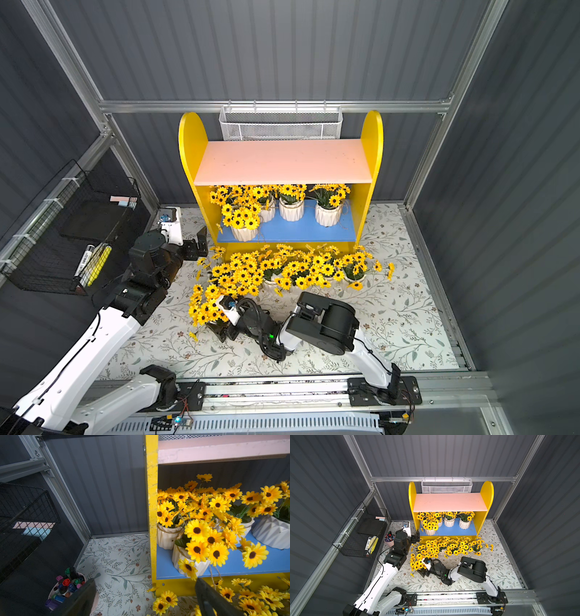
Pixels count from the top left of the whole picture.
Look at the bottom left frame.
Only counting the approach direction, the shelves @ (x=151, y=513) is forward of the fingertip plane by 3.1in.
